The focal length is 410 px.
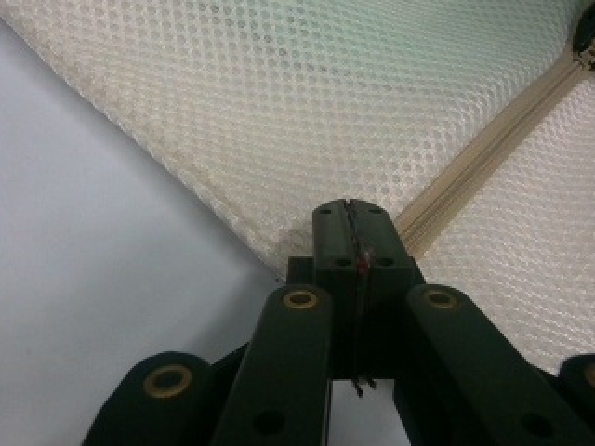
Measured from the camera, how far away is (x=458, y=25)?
0.168 metres

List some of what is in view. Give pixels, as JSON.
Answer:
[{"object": "mesh bag", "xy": [305, 103]}]

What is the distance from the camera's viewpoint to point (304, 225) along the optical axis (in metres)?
0.104

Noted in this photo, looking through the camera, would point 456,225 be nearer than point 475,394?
No

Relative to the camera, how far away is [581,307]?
0.103 metres

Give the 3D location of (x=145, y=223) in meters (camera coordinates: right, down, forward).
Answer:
(-0.043, 0.000, 0.115)

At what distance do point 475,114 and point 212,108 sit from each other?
0.305ft

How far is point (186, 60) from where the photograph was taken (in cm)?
13.8

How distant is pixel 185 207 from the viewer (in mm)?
118

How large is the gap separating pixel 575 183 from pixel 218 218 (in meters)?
0.129

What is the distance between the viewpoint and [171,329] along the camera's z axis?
10.3 cm

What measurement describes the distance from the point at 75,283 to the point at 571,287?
0.132 m

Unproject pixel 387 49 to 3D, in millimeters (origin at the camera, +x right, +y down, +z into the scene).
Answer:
(35, -67, 154)

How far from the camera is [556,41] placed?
170mm

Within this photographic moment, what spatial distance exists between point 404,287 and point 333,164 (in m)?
0.054

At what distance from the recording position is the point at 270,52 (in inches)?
5.64

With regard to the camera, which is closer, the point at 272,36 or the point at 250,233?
the point at 250,233

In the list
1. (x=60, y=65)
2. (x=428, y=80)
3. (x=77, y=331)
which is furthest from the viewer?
(x=428, y=80)
